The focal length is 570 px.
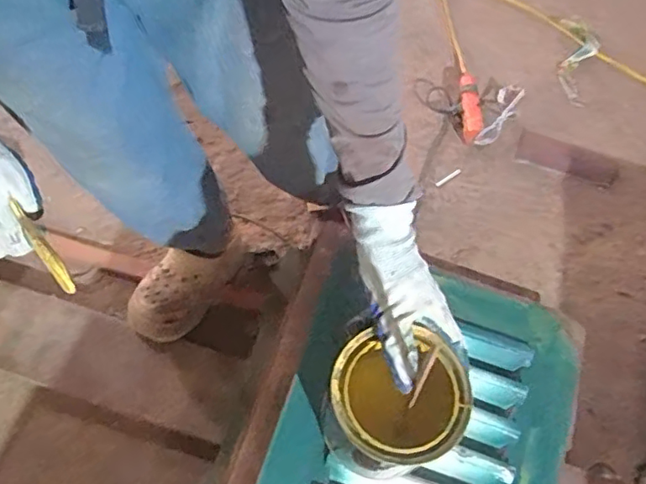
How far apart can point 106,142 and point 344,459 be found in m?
0.43

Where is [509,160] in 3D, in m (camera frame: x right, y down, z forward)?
(0.405, -0.176, 1.245)

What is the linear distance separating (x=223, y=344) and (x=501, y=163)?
707 mm

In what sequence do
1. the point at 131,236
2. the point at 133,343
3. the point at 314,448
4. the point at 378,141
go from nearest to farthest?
the point at 378,141
the point at 314,448
the point at 133,343
the point at 131,236

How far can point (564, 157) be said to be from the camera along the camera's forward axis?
1242 mm

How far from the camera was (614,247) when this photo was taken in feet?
3.83

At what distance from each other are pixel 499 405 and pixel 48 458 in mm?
762

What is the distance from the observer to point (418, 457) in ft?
1.44

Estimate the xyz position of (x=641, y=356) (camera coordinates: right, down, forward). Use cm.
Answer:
(58.4, 21.0, 104.7)

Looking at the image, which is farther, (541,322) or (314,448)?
(541,322)

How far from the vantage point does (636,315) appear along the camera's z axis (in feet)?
3.54

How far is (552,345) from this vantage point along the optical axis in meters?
0.61

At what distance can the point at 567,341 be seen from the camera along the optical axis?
0.61 metres

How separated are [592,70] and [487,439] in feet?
3.55

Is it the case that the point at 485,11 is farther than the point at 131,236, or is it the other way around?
the point at 485,11

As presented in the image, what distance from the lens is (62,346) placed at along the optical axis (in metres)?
0.93

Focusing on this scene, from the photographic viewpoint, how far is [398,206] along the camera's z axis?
457 millimetres

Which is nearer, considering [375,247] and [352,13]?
[352,13]

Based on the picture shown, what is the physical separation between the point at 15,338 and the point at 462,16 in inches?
48.01

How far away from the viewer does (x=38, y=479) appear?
3.075ft

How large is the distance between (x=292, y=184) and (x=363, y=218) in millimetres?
414

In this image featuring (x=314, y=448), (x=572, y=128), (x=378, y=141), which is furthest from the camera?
(x=572, y=128)

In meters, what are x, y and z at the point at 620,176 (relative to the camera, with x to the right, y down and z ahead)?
(0.634, -0.139, 1.221)
